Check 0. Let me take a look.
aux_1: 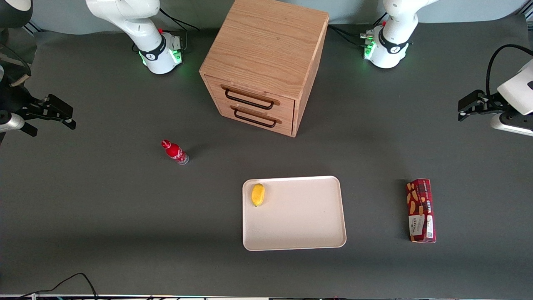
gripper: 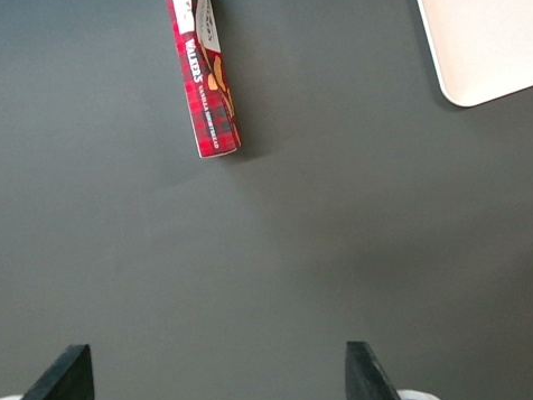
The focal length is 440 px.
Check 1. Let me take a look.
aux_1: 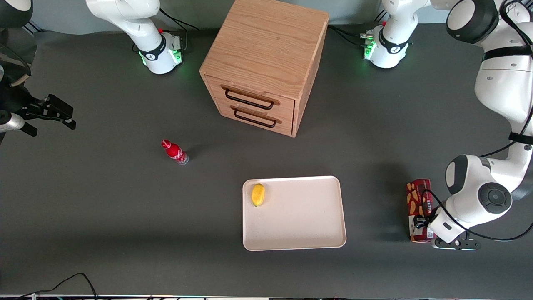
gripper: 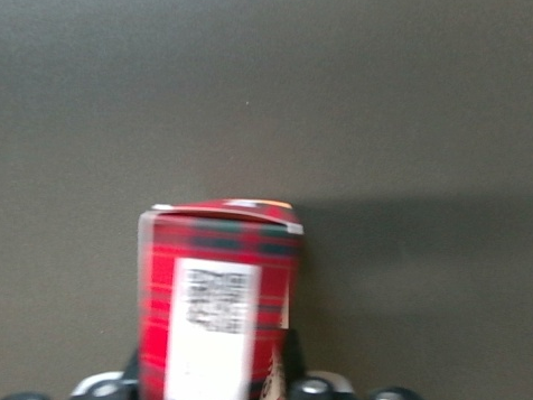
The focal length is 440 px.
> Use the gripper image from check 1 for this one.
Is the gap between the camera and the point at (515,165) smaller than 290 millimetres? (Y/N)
Y
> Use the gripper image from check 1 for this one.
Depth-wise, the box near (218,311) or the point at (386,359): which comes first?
the box near (218,311)
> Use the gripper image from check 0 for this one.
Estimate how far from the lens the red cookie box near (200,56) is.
452 millimetres
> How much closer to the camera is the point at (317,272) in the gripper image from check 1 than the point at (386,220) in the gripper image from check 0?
363 millimetres
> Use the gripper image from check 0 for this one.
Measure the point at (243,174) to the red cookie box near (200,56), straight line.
169 millimetres
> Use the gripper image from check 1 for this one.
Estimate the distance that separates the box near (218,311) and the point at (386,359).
133 millimetres
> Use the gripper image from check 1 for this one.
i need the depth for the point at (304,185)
212 millimetres
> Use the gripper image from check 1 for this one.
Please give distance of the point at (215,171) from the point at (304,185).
44 millimetres
